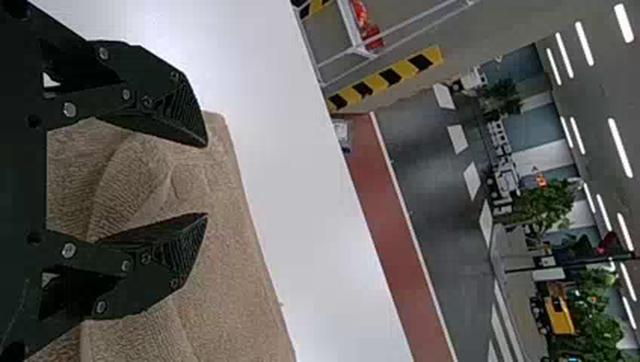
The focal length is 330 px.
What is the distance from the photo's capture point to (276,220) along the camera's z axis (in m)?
0.318

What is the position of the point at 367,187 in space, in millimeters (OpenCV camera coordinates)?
(363, 63, 2512)

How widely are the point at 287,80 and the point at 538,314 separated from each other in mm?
9909

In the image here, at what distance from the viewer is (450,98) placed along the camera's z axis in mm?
7483

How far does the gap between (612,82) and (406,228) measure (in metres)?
5.709

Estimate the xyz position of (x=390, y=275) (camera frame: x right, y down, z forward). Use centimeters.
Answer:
(51.3, 70.2, 239.0)

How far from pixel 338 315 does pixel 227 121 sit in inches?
9.24

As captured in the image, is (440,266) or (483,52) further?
(440,266)

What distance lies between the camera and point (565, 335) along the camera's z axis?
7.866 metres

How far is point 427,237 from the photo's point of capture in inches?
132.29

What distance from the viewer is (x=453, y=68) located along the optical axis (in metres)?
2.142

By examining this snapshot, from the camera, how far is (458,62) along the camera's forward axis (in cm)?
202.4

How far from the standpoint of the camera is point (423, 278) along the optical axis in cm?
292.4

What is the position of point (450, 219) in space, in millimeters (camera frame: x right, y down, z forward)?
(1741, 533, 4354)

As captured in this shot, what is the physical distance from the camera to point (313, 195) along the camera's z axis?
380 millimetres

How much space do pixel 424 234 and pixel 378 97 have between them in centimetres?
163.7

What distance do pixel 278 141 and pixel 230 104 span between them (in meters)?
0.067

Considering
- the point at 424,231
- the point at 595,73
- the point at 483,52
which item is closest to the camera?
the point at 483,52

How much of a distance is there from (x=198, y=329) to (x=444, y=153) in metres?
5.495

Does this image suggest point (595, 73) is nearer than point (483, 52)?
No

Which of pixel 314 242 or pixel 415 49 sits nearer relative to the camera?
pixel 314 242

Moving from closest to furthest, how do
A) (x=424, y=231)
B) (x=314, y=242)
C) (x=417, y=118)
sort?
(x=314, y=242) → (x=424, y=231) → (x=417, y=118)

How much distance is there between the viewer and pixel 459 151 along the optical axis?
21.189 ft
